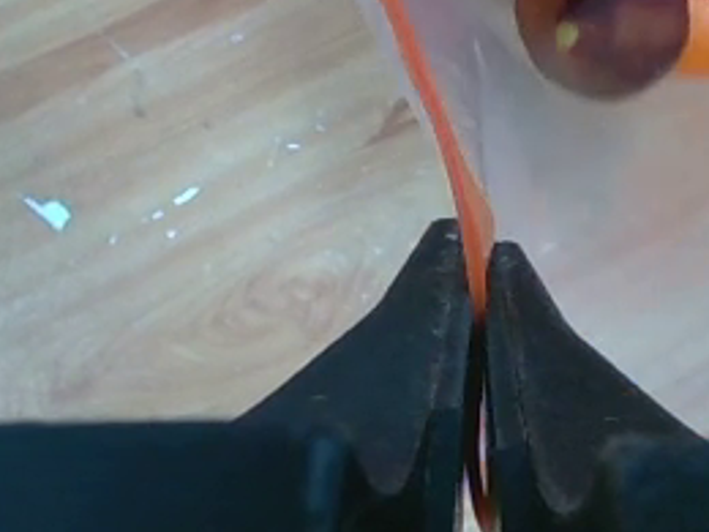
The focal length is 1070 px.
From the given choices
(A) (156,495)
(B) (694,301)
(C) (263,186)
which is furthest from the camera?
(B) (694,301)

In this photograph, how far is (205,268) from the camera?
1.186 feet

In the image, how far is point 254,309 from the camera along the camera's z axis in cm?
36.6

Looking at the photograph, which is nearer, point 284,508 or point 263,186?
point 284,508

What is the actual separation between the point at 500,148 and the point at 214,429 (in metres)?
0.343

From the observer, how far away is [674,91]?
0.380m

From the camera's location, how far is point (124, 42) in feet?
1.140

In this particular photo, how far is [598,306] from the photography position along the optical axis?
0.386m

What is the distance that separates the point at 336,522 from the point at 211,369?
327 mm

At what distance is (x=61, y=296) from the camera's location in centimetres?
35.6

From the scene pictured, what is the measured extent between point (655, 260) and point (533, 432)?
1.058 ft

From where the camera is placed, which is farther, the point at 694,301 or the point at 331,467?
the point at 694,301

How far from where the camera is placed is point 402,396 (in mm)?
89

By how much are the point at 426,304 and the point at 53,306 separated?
263mm

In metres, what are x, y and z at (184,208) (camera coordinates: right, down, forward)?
(-0.055, -0.020, 0.358)

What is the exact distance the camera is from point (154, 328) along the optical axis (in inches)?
14.24

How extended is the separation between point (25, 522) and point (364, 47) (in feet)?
1.097

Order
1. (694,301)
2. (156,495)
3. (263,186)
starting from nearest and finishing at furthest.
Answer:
1. (156,495)
2. (263,186)
3. (694,301)

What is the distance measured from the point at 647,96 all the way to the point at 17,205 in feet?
0.716

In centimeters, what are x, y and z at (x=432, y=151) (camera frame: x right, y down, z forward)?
(2.7, -4.0, 36.8)

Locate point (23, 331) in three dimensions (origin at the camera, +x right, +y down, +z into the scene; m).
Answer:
(-0.104, 0.019, 0.355)

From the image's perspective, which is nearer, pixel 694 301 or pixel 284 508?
pixel 284 508

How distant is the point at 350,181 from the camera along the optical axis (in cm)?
36.5
